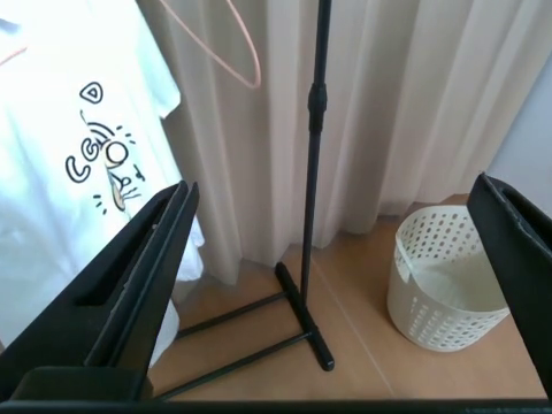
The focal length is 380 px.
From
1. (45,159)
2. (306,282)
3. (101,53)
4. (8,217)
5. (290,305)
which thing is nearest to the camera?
(8,217)

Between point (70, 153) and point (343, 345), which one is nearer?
point (70, 153)

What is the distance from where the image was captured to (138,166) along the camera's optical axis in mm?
701

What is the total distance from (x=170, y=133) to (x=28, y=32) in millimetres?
396

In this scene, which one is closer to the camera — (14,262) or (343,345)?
(14,262)

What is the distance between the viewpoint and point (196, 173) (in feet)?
3.010

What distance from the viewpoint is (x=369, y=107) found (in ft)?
3.467

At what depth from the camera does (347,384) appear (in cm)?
111.4

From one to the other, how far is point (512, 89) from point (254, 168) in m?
0.938

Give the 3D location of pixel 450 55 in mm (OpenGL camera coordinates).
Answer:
(482, 419, -1002)

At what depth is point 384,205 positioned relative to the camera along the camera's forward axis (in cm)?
147.0

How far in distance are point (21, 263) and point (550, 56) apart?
4.878 feet

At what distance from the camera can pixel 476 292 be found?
1.239 m

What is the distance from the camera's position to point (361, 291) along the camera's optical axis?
1329 millimetres

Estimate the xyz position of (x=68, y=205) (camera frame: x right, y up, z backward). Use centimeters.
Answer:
(-27.5, 0.3, -52.2)

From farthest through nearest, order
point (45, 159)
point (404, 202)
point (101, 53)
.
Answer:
point (404, 202) > point (101, 53) > point (45, 159)

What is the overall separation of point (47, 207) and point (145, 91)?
0.294 m

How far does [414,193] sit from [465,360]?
650mm

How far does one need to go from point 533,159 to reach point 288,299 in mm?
1045

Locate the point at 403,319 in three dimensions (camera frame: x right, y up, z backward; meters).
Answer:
(0.394, -0.346, -1.135)

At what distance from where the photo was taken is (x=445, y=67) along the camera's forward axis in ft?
3.372

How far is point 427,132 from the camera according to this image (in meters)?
1.217

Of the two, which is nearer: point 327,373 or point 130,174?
point 130,174
